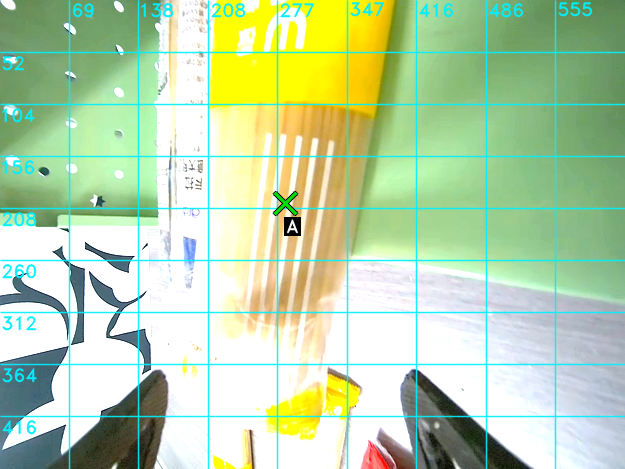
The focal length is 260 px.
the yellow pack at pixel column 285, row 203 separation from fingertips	6.1 centimetres
